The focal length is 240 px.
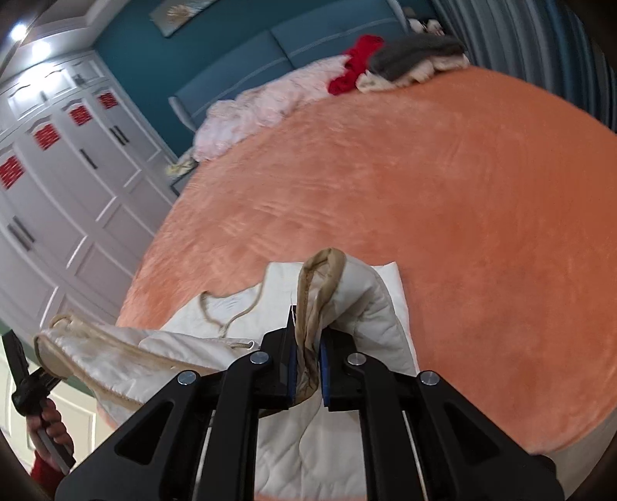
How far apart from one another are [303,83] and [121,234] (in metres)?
1.532

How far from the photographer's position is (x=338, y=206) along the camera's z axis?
1.423 feet

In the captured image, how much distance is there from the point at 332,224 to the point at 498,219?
0.273 meters

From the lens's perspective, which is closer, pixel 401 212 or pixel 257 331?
pixel 257 331

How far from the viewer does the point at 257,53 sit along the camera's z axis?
4.136ft

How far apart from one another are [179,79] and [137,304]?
6.101 ft

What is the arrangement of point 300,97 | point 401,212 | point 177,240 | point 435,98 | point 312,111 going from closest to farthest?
point 401,212 < point 435,98 < point 177,240 < point 312,111 < point 300,97

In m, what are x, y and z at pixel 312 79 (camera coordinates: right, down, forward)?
(0.021, -0.979, 1.105)

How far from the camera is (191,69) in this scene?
52.30 inches

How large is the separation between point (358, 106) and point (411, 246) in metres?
0.727

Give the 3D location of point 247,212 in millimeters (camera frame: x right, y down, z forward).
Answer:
(-160, -98, 604)

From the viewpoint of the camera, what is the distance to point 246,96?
1.262 metres

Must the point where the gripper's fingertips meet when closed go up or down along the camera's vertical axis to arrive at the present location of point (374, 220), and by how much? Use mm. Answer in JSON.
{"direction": "up", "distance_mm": 83}

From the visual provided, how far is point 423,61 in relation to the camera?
0.654 meters

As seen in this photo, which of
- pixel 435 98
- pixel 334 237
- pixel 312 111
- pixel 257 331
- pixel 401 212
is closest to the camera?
pixel 257 331

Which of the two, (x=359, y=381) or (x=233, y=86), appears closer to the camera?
(x=359, y=381)

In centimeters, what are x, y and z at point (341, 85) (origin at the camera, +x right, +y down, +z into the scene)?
(17.4, -85.7, 101.2)

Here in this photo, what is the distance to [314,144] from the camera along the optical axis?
0.692 metres

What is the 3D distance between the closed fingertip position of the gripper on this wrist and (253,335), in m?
0.212

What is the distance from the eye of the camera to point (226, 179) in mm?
910

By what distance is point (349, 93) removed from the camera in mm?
983

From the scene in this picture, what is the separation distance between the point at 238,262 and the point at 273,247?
87mm

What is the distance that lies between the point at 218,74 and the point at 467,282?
1.973 m

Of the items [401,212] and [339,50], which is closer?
[401,212]

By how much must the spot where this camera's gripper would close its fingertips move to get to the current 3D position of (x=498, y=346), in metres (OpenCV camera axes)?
(0.189, 0.060, 0.036)

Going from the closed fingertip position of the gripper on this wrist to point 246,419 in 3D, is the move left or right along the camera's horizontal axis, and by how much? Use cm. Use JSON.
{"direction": "left", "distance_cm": 1.7}

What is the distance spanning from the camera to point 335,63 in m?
1.060
